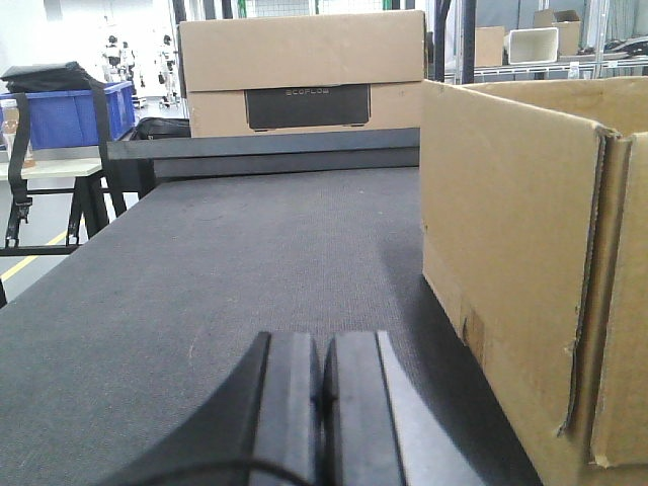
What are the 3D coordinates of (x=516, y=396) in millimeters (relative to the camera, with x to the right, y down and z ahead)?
(122, 104, 303)

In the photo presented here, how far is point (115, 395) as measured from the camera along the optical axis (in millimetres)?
379

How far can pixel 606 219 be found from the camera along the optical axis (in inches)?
7.84

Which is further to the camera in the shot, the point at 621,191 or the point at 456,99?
the point at 456,99

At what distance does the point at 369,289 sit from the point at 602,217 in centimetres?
32.9

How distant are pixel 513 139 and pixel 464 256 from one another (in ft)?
0.42

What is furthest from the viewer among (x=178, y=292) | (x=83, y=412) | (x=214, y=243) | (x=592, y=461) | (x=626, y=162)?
(x=214, y=243)

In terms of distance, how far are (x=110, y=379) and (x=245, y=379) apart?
362 mm

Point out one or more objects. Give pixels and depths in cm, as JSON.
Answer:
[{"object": "belt", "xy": [223, 272], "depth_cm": 58.1}, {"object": "dark label", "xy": [308, 107], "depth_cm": 97.3}, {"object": "blue plastic bin", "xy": [77, 111], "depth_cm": 140.7}, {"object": "carton", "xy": [528, 264], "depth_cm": 26.5}]

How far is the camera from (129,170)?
3.538 ft

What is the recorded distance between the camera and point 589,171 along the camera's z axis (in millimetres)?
200

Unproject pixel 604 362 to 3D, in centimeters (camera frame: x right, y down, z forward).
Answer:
(12.4, 6.0, 21.5)

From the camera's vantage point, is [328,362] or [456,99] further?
[456,99]

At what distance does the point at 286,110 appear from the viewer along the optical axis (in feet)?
3.20

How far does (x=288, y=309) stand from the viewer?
0.49 metres

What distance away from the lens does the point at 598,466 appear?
23.3cm

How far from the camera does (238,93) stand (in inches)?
38.01

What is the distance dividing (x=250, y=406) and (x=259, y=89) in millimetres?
936
